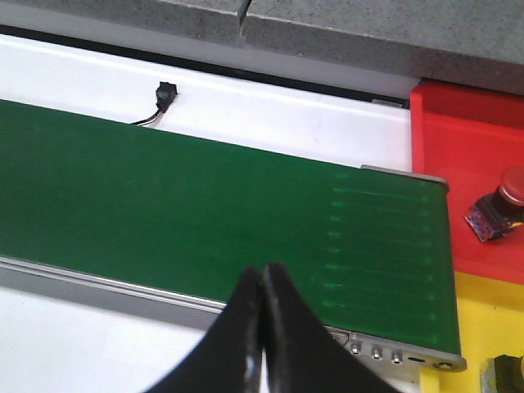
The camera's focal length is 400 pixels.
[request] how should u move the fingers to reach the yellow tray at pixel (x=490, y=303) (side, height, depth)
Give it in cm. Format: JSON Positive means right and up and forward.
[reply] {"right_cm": 20.3, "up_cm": -15.5, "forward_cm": 20.9}
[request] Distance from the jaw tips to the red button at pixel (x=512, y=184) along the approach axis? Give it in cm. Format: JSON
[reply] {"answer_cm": 23.8}
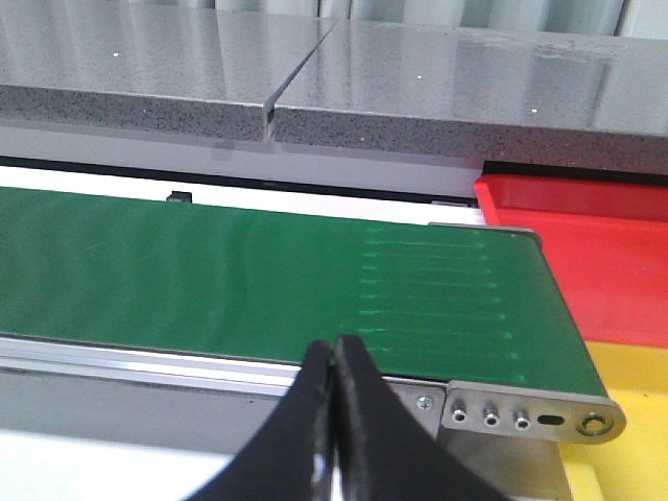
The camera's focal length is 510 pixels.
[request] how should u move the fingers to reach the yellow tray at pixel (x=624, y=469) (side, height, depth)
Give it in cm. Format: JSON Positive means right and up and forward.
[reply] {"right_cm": 15.6, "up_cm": -14.6, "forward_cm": 12.4}
